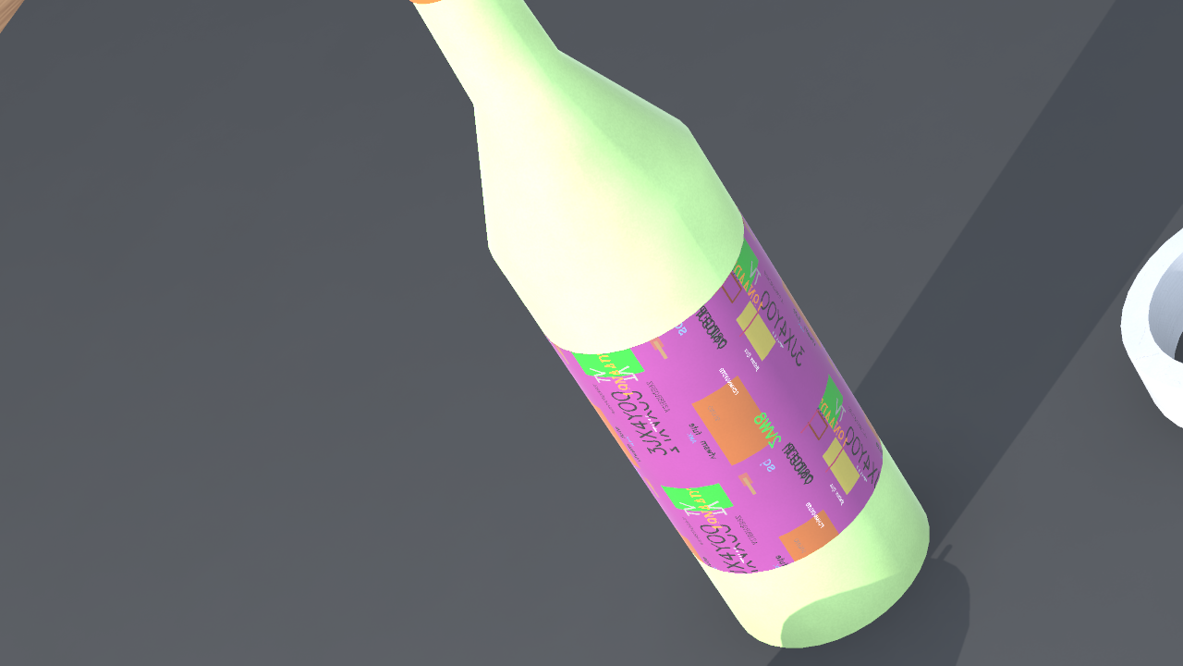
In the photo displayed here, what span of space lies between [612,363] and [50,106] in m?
0.670

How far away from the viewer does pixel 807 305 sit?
4.859 feet

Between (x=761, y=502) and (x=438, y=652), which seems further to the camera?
(x=438, y=652)

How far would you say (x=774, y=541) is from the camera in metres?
1.311

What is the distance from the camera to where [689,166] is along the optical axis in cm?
124.6

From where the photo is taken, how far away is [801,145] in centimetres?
155.6

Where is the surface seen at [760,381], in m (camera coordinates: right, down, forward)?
(0.055, 0.016, 1.277)

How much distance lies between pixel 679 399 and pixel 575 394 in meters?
0.242

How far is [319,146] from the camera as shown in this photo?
172.7cm

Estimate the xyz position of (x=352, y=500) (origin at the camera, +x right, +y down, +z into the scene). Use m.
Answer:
(-0.094, 0.066, 1.529)

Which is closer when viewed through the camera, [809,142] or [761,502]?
[761,502]

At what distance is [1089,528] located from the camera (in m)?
1.321

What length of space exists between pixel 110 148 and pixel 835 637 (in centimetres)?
59.4

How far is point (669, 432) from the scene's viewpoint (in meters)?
1.281

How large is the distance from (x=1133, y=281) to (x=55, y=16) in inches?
28.10

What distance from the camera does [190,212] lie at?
1739 millimetres

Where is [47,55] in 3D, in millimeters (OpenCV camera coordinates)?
(-266, -135, 1904)

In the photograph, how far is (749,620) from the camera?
53.19 inches

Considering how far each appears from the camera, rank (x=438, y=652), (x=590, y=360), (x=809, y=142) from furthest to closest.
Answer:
(x=809, y=142)
(x=438, y=652)
(x=590, y=360)

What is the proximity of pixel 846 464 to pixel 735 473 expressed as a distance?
43mm

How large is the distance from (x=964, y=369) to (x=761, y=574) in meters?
0.136

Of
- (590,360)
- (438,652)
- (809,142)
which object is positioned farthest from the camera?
(809,142)
